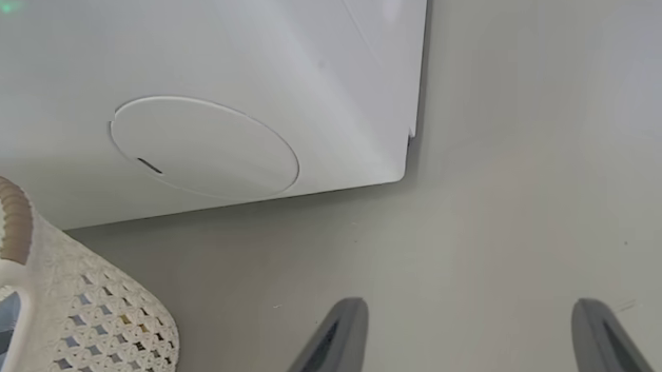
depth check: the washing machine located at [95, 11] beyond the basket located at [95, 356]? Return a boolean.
False
